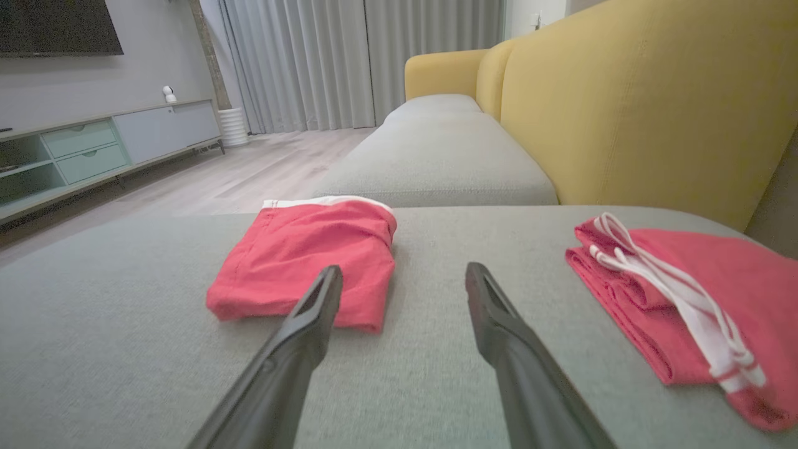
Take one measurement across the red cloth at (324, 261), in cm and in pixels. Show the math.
Physical span ≈ 15.4 cm
Opposite edges: (230, 253), (393, 267)
Apparent span = √((393 - 230)² + (267 - 253)²) = 164 px
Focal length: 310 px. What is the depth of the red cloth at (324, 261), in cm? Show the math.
Distance from the camera = focal length × physical span / apparent span = 310 × 15.4 / 164 = 29.1 cm
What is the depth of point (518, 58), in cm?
116.8
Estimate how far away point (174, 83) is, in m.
2.728
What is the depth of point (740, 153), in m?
0.475
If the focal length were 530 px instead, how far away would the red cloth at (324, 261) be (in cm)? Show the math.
Distance from the camera = focal length × physical span / apparent span = 530 × 15.4 / 164 = 49.8 cm
